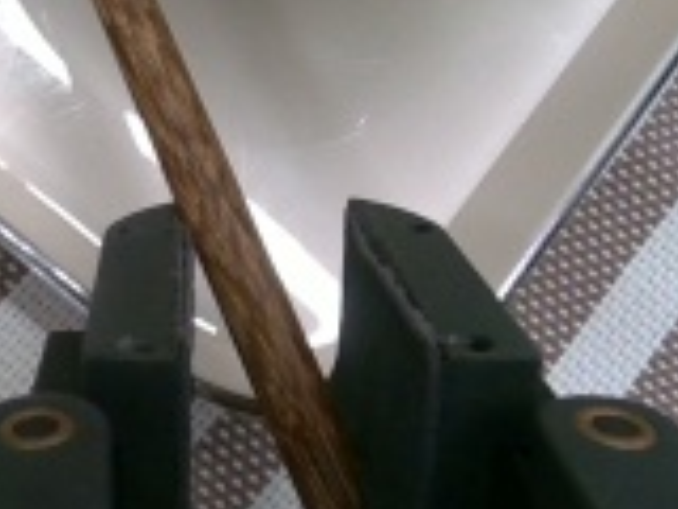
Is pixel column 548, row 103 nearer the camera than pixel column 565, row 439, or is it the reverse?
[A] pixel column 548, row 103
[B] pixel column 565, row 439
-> [B]
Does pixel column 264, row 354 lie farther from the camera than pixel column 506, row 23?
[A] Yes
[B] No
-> [B]
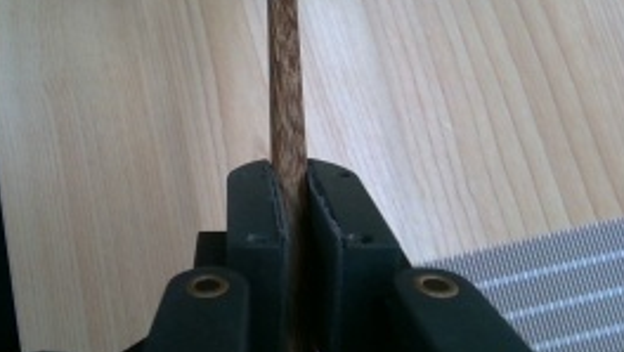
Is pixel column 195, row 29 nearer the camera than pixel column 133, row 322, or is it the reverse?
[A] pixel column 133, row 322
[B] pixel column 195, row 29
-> [A]
